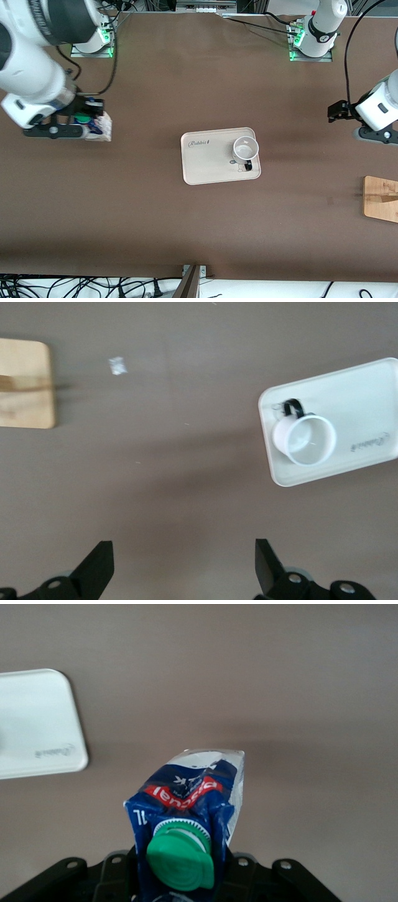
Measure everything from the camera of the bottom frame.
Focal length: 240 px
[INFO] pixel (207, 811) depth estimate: 113 mm
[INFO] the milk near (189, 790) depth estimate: 128 mm
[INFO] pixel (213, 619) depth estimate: 464 mm
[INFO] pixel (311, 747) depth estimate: 554 mm
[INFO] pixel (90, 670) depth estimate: 486 mm
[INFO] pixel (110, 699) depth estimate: 505 mm
